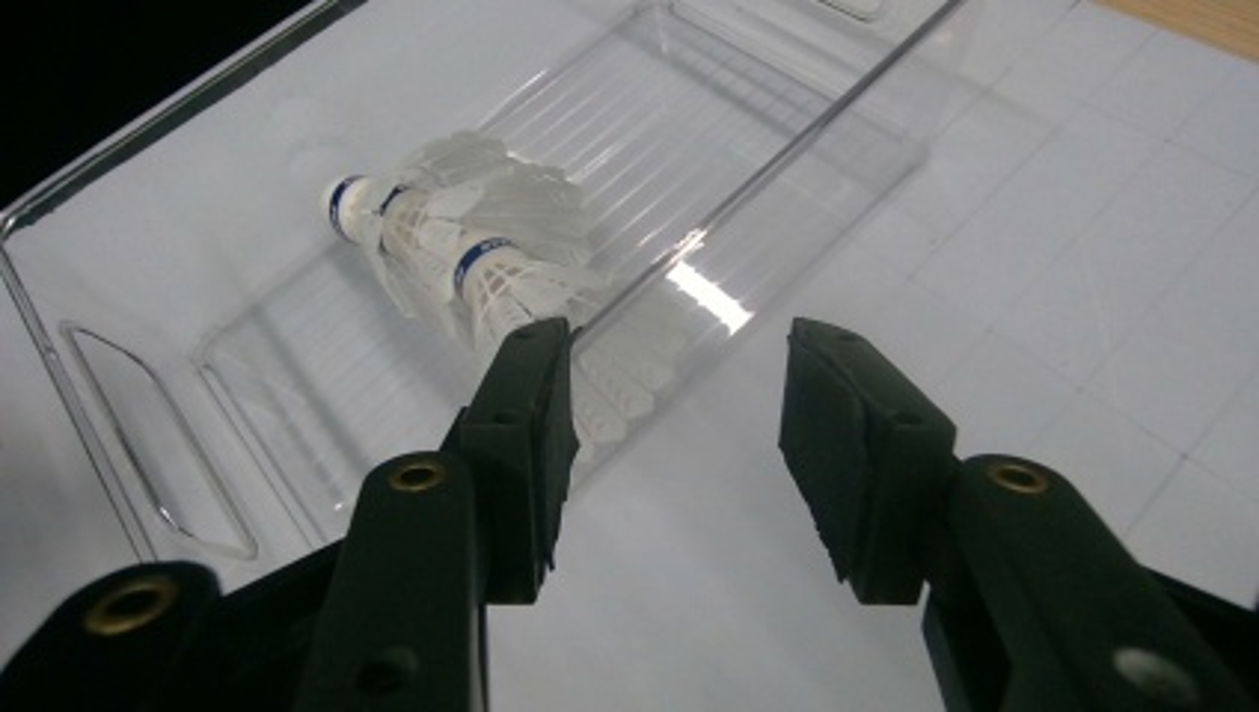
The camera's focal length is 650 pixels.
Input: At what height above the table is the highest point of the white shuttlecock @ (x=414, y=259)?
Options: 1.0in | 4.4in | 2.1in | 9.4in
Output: 2.1in
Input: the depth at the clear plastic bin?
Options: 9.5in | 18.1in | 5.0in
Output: 9.5in
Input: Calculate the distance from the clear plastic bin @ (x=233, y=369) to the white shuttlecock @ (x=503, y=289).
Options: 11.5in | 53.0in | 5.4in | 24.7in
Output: 5.4in
